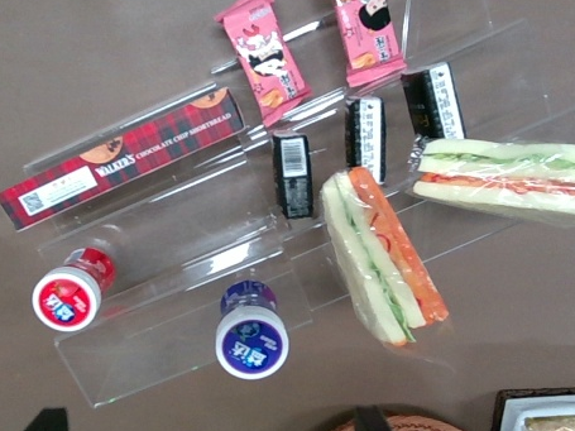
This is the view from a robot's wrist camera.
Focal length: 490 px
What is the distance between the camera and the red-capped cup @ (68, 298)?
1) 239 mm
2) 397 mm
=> 2)
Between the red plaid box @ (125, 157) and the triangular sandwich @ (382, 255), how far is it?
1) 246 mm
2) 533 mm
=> 1)
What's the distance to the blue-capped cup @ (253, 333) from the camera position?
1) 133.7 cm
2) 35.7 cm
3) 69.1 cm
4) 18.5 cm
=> 2)
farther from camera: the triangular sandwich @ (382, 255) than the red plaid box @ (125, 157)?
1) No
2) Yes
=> 1)
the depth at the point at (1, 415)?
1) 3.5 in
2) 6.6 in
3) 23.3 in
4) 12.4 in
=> 3)
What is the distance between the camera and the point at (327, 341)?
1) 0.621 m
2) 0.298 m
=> 1)
